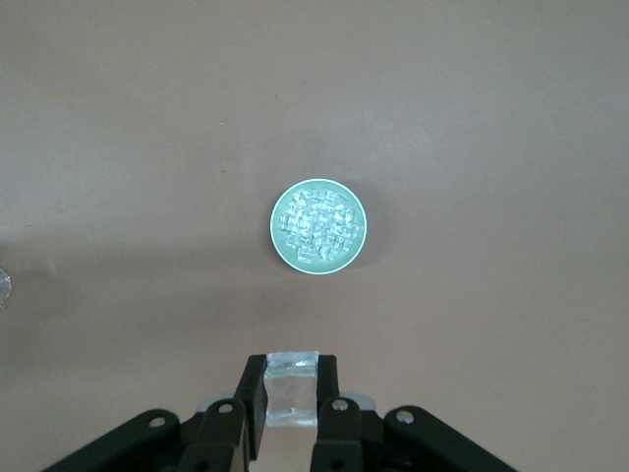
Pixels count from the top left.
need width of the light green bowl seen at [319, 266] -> 13.4 centimeters
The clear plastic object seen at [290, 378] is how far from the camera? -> 14.7 centimeters
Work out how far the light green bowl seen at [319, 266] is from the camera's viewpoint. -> 55.8 centimeters
